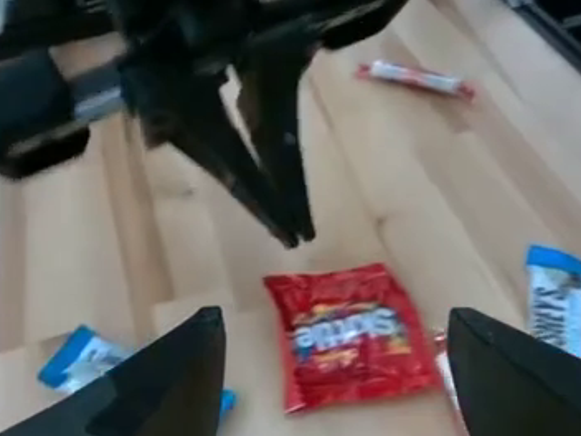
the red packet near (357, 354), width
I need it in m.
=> 0.069 meters
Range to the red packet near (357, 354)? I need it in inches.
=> 10.0 inches
